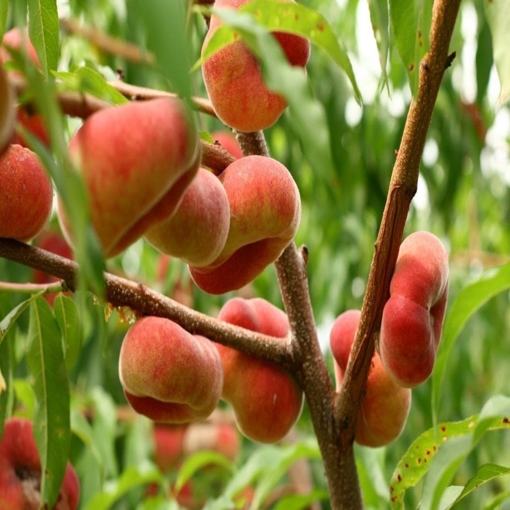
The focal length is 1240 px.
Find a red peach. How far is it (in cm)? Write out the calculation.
Location: (133, 167)
Edge pixels: (99, 239), (168, 97)
Size in the image = sqrt((168 - 99)^2 + (239 - 97)^2) = 158 px
True size: about 6.2 cm
Distance = focal length * true size / size in the image = 1240 * 6.2 / 158 = 48.7 cm
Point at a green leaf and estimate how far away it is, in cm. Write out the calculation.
Location: (282, 85)
Edge pixels: (228, 9), (332, 167)
Size in the image = sqrt((332 - 228)^2 + (167 - 9)^2) = 189 px
True size: about 6.9 cm
Distance = focal length * true size / size in the image = 1240 * 6.9 / 189 = 45.3 cm
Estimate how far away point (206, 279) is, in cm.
65.4
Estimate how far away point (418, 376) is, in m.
0.652
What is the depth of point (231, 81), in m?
0.630
